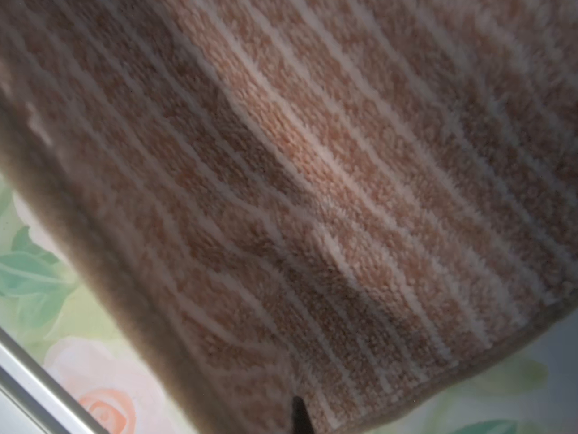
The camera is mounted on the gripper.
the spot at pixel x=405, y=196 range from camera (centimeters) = 11.0
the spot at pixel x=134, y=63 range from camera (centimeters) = 10.9
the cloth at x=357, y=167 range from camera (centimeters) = 10.9
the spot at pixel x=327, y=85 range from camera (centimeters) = 10.7
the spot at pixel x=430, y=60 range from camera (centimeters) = 10.6
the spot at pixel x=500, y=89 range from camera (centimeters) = 10.7
